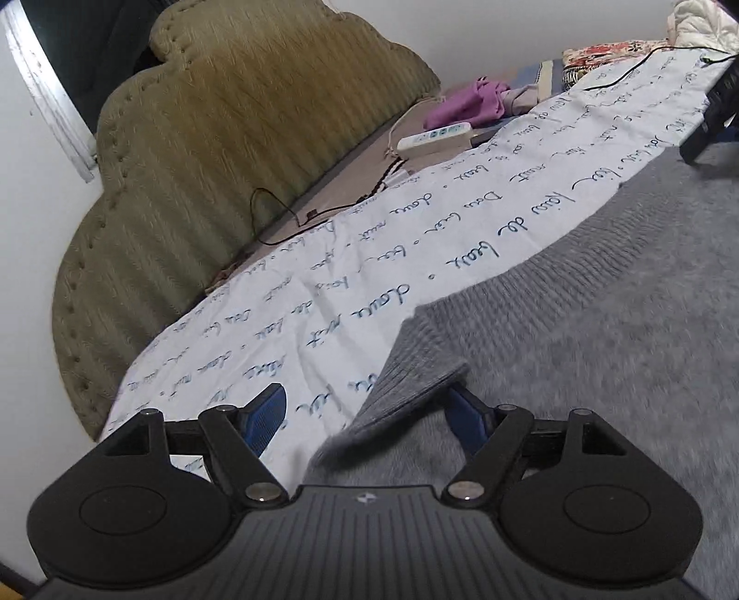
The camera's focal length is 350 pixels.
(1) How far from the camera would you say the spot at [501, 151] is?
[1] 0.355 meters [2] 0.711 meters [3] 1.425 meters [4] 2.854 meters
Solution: 1
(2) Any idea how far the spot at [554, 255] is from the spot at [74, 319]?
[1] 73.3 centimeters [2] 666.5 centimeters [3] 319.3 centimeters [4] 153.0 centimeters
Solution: 1
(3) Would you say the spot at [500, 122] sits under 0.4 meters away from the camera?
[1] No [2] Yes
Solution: 1
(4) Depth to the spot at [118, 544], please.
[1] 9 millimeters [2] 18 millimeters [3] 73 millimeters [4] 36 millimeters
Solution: 4
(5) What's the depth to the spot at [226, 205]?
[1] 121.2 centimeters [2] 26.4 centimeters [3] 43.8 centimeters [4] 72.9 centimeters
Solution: 4
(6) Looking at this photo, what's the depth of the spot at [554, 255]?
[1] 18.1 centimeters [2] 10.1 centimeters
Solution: 1
